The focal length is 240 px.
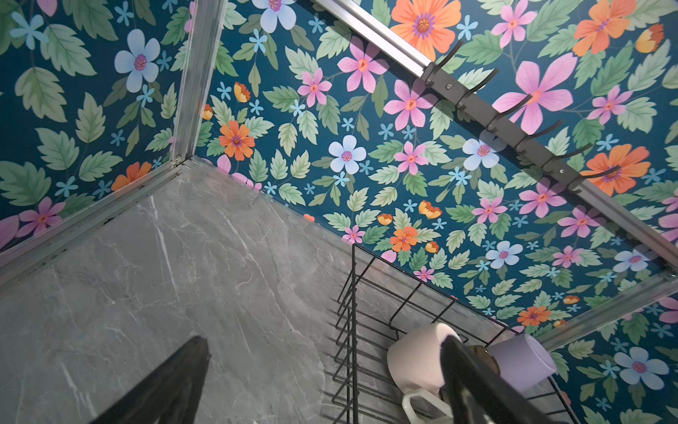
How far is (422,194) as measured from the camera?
591 mm

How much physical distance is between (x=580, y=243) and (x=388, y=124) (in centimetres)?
57.5

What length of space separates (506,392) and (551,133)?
624 mm

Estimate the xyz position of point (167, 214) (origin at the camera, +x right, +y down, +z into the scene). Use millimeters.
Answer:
(-279, -1, 420)

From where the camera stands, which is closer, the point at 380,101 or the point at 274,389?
the point at 274,389

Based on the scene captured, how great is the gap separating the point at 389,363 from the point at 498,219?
45.0 centimetres

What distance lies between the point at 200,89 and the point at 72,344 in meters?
0.465

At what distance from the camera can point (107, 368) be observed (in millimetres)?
251

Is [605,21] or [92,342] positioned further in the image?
[605,21]

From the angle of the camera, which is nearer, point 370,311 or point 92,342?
point 92,342

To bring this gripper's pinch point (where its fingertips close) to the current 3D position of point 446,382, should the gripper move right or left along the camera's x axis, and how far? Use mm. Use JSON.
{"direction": "right", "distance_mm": 48}

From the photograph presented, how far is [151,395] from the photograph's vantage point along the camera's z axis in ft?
0.205

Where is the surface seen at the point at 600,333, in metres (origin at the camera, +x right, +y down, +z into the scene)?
(0.792, 0.316, 0.679)

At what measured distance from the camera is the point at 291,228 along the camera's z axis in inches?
22.07

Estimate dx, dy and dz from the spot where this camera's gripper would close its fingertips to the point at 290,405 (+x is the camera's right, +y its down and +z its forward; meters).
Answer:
(-0.046, 0.183, 0.217)

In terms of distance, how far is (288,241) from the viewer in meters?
0.524

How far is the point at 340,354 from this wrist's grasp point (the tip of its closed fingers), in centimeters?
34.8

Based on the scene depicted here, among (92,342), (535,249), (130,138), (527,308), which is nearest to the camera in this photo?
(92,342)

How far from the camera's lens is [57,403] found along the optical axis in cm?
21.9

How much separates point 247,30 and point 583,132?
27.49 inches

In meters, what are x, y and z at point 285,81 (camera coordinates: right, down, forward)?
(-0.084, -0.263, 0.500)

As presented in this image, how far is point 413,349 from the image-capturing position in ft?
1.191

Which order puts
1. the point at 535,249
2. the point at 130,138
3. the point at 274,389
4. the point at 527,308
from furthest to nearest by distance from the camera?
the point at 527,308 > the point at 535,249 > the point at 130,138 > the point at 274,389

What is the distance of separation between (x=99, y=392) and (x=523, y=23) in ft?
2.499

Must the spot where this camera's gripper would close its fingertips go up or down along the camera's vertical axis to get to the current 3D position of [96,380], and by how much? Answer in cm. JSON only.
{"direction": "down", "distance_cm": 10.8}

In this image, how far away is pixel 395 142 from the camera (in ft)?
1.765

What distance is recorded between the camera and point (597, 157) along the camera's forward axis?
0.494 metres
